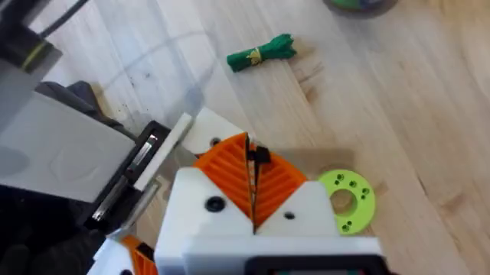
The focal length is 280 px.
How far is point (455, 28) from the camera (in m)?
0.41
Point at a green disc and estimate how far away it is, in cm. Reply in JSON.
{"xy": [346, 200], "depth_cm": 39.7}
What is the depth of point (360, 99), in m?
0.41
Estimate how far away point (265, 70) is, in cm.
41.9
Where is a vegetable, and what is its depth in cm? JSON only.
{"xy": [261, 53], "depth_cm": 40.0}
